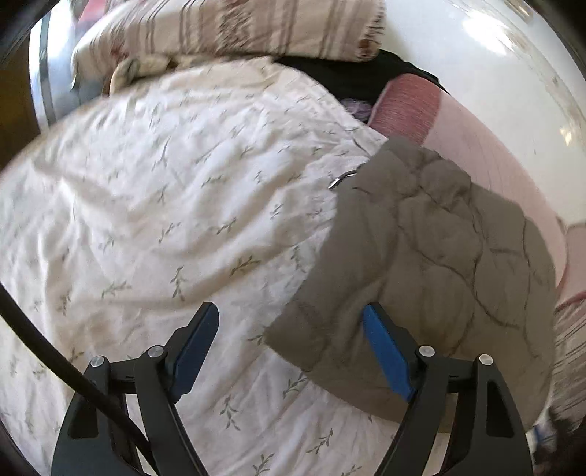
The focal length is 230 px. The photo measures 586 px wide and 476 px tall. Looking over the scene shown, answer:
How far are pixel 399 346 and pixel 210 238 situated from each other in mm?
164

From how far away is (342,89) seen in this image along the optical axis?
38.4cm

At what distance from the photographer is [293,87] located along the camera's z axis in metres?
0.35

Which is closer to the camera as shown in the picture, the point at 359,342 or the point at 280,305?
the point at 359,342

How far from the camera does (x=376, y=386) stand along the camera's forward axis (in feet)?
0.39

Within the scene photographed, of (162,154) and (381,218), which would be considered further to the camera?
(162,154)

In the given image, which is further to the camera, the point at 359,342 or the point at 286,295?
the point at 286,295

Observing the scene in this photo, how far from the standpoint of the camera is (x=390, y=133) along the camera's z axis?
364mm

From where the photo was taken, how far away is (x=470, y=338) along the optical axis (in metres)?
0.13

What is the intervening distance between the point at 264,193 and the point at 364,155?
210 millimetres

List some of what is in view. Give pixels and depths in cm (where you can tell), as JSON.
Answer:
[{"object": "pink bolster", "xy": [476, 146]}, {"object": "black garment", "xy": [348, 73], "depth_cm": 36.3}, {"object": "black cable", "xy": [55, 359]}, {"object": "floral bedsheet", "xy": [164, 219], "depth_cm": 18.3}, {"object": "quilted olive-brown jacket", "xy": [439, 256]}]

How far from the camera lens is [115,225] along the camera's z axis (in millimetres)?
162

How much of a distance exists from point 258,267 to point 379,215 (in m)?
0.11

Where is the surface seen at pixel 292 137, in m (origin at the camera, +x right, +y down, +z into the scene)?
(0.001, -0.155, 0.301)

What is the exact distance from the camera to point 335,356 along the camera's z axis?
0.398 feet

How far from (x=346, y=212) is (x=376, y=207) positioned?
1.05 inches

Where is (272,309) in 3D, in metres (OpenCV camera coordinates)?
(-0.015, 0.051, 0.175)

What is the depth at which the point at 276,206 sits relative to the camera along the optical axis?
0.23 metres
